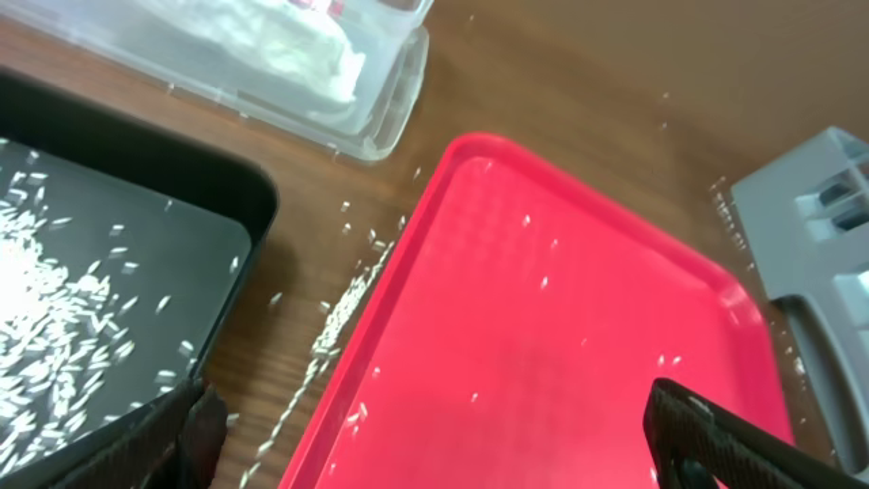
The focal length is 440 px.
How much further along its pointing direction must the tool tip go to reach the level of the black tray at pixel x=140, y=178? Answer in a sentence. Moving straight along its axis, the tool tip reaches the level of the black tray at pixel x=140, y=178 after 14.4 cm.
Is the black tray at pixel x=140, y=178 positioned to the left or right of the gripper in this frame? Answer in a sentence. With respect to the fingers, the black tray at pixel x=140, y=178 is located on the left.
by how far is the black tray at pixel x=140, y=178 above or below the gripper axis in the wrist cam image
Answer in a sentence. On the wrist cam picture, the black tray at pixel x=140, y=178 is away from where the fingers aim, vertically, by 0.5 cm up.
